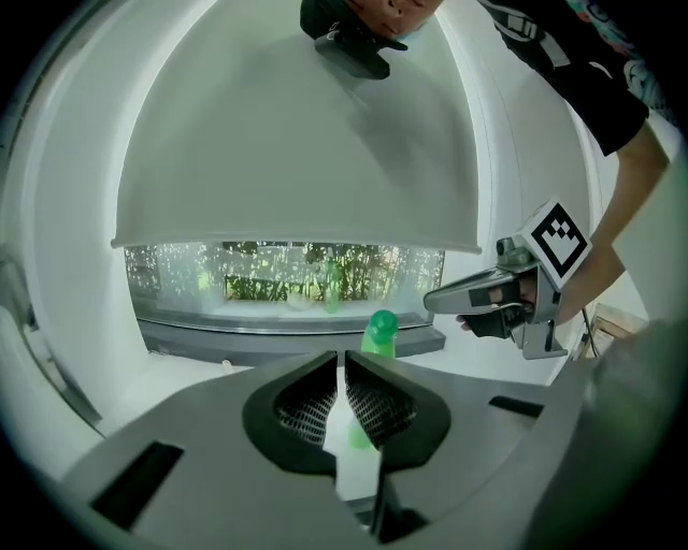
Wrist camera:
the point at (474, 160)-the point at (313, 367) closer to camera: point at (313, 367)
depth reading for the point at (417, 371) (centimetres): 7.1
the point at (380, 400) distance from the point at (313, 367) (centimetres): 3.8
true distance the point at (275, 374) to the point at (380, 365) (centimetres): 5.4
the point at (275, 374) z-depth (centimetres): 6.9
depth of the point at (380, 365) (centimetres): 7.9
